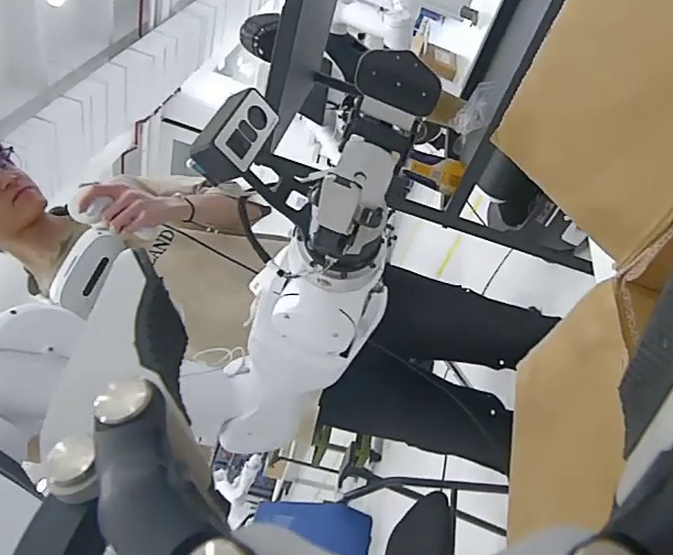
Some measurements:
pixel (403, 23) z distance from camera ... 1367 mm
pixel (420, 540) to pixel (621, 297) straight line ... 1130 mm
pixel (621, 297) z distance from camera ... 280 mm
spatial distance pixel (606, 115) to pixel (666, 98) ... 38 mm
camera range to pixel (593, 90) ... 270 mm
distance from pixel (593, 90) to pixel (403, 23) ... 1239 mm
estimated depth of pixel (420, 540) ... 1258 mm
pixel (14, 500) distance from lens ... 459 mm
